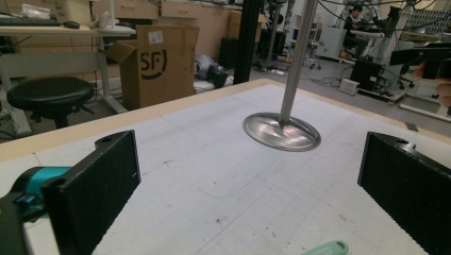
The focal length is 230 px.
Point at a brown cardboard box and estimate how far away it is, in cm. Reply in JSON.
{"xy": [154, 57], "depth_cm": 163.8}
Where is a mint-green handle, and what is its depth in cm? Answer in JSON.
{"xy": [338, 244], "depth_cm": 23.5}
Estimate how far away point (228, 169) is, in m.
0.326
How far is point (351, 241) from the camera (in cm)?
24.1
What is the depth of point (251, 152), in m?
0.370
